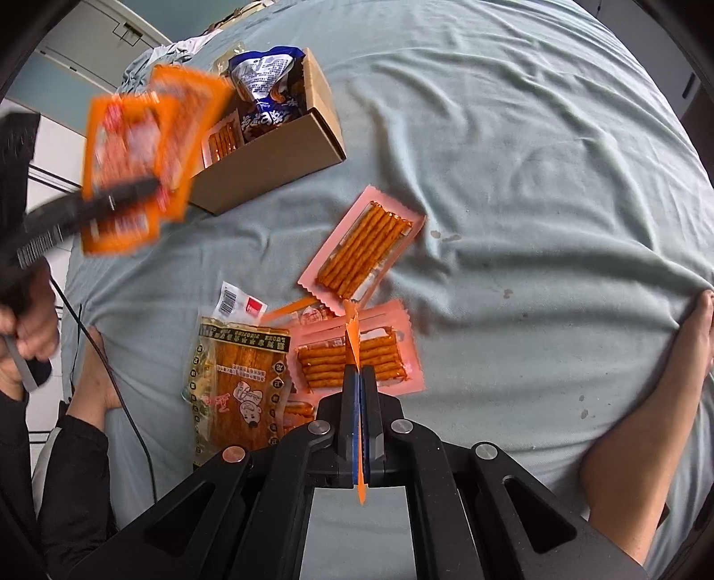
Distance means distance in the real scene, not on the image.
What's the spatial distance between pixel <575, 432> and pixel <442, 522>?

About 0.191 metres.

What's the spatial distance between pixel <477, 452> and pixel <456, 454>?

About 0.007 metres.

What's the spatial distance between pixel <256, 522> and pixel <427, 416>?

About 0.168 metres.

Pixel <442, 522> is how far from the camera?

About 0.041 metres.

